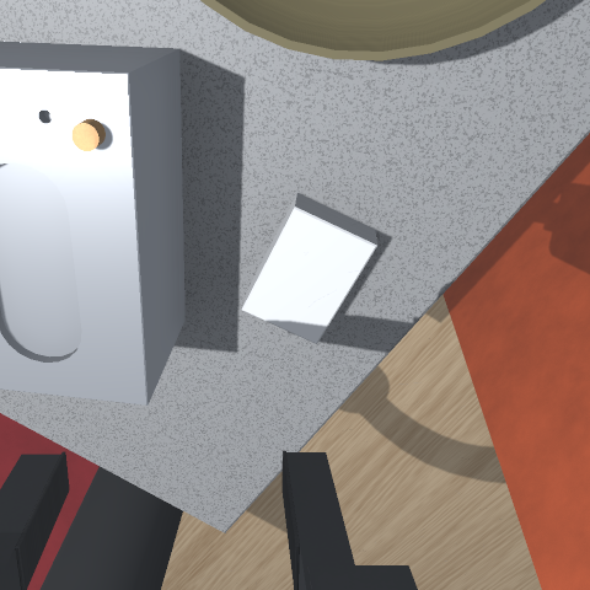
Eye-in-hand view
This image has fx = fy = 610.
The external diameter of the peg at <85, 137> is 10 mm.
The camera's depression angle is 62 degrees.
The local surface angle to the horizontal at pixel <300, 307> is 0 degrees.
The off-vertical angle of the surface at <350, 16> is 38 degrees.
